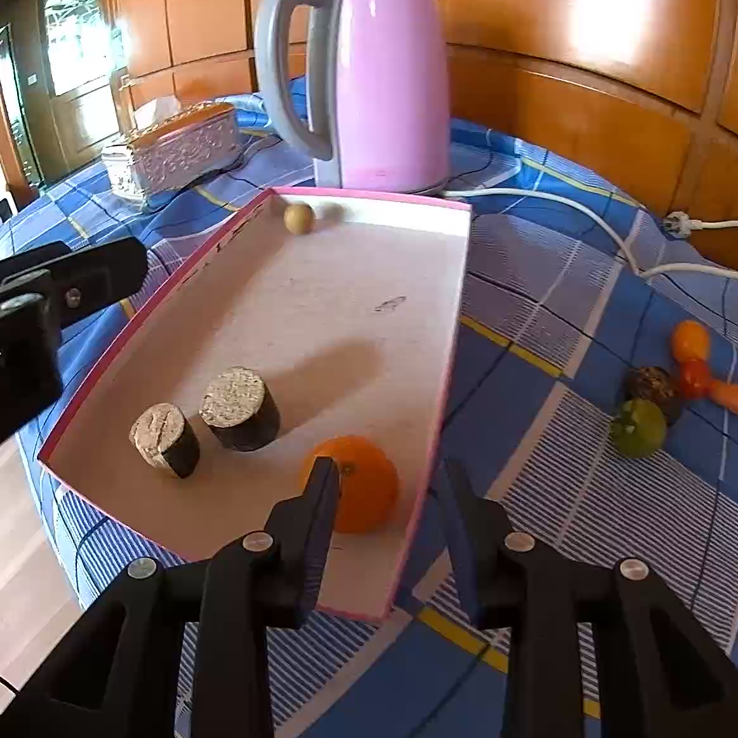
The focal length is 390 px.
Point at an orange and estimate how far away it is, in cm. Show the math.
Position in the image: (369, 480)
Edges: (322, 442), (383, 523)
Size in pixels = √((383 − 322)² + (523 − 442)²) = 101 px
Physical size ≈ 4.0 cm
Depth = focal length × physical size ÷ size in pixels = 390 × 4.0 ÷ 101 = 15.4 cm
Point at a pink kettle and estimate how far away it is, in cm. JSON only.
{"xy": [376, 44], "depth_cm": 23.9}
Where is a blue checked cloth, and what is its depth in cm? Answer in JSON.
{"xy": [415, 686], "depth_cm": 11.3}
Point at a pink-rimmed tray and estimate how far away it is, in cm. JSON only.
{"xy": [344, 314], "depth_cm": 24.6}
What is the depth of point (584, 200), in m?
0.385
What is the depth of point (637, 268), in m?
0.301
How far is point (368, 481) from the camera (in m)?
0.141
